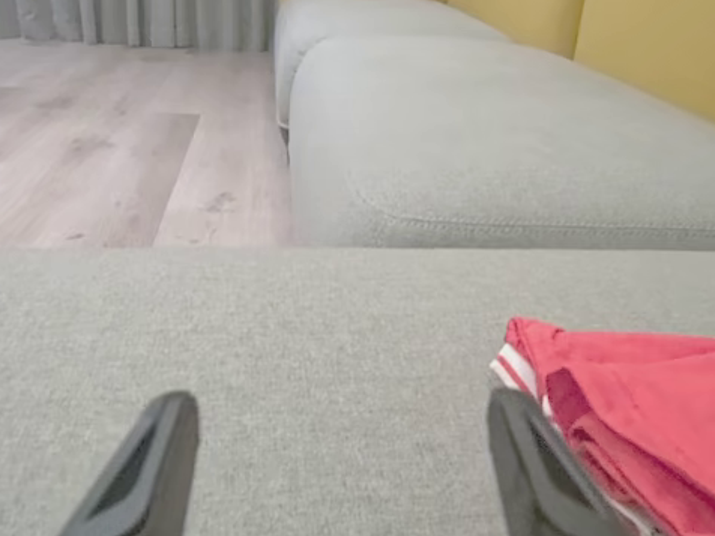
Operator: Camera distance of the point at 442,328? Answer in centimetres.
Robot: Roughly 34.4 cm from the viewpoint.
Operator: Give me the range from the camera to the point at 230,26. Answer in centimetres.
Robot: Maybe 360.2 cm.
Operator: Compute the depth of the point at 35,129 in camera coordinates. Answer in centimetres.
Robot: Roughly 207.8 cm from the viewpoint.
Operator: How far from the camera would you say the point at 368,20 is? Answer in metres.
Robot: About 1.828 m.
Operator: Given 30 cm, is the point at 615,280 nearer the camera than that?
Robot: No
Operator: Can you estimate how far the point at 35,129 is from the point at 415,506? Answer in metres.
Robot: It's about 2.115 m.
